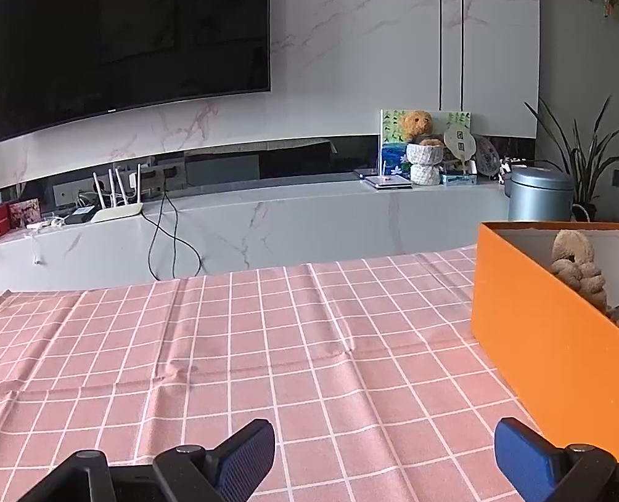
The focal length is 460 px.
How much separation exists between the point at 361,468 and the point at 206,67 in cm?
159.2

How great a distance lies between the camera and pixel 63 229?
1.540 metres

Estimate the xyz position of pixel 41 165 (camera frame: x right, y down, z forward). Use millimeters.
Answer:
(-1149, -396, 1702)

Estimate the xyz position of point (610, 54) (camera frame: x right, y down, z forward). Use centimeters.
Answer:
(141.4, -105.0, 177.6)

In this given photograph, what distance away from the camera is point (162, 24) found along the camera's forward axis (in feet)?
4.927

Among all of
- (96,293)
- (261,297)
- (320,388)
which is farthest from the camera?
(96,293)

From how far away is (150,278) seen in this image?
1625 millimetres

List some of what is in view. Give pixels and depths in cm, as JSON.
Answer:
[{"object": "pink checked tablecloth", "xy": [197, 350], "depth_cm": 45.3}, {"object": "brown plush toy", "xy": [576, 267], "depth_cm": 29.9}, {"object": "marble TV console", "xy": [259, 214], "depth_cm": 160.8}, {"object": "open orange box", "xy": [579, 374], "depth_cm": 23.9}]

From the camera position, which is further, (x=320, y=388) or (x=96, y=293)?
(x=96, y=293)

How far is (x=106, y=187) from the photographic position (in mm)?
1731

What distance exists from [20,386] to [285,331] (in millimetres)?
300

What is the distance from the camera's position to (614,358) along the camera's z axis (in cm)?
20.4

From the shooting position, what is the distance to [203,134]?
1749 millimetres

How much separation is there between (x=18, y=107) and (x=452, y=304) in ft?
5.916

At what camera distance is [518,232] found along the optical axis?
0.407m

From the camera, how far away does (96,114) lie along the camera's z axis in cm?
157.8

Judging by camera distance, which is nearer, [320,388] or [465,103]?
[320,388]

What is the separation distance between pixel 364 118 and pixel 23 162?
4.781 feet
